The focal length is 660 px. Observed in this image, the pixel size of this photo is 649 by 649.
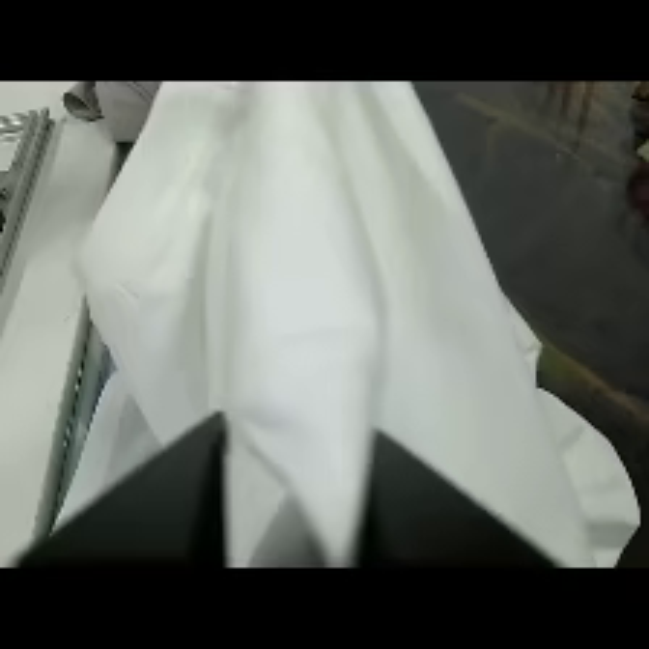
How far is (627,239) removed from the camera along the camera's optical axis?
0.53 m

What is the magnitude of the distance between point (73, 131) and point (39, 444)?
0.43m

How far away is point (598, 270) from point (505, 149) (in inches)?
7.04

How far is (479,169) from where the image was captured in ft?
2.02

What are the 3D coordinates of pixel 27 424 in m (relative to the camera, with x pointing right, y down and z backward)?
(-0.186, 0.047, -0.484)

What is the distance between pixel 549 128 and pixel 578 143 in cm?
3.5

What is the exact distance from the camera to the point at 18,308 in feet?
1.87

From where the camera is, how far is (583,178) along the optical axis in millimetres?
583

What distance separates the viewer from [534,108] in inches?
26.23

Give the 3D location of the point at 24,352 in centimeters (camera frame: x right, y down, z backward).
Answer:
(-20.7, -0.6, -53.4)

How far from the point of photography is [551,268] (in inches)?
20.52

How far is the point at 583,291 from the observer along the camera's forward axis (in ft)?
1.65

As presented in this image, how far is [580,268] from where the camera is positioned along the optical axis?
51.7 cm

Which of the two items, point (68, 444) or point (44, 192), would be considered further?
point (44, 192)

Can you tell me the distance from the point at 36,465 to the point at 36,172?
1.235 feet

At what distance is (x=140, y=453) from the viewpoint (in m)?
0.45

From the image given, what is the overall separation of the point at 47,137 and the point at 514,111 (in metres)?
0.50

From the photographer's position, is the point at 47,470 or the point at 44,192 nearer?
the point at 47,470

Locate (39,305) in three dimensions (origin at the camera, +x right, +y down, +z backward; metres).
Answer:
(-0.208, -0.046, -0.569)

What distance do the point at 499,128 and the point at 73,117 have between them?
0.47 m

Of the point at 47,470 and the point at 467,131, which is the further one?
the point at 467,131
